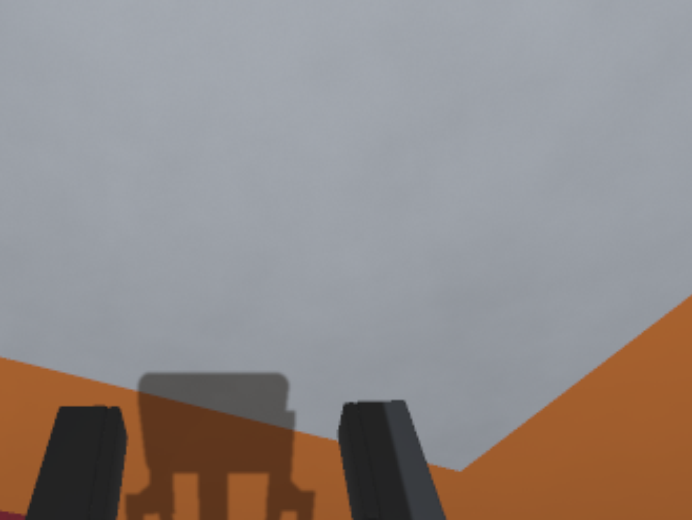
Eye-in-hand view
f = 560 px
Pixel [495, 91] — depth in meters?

0.183 meters.

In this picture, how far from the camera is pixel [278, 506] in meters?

0.324 meters.

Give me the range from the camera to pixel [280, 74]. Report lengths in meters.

0.165 meters.

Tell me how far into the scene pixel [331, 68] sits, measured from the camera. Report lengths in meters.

0.167 meters.

